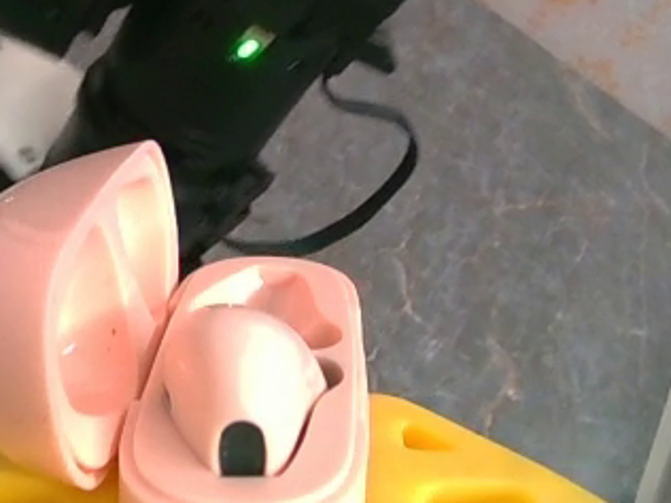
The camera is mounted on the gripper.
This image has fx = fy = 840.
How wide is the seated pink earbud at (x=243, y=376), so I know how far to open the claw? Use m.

It measures about 0.013 m.

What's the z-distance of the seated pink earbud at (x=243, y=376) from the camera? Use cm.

Looks like 6.4 cm.

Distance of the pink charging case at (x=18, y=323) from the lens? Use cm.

About 6.0 cm.

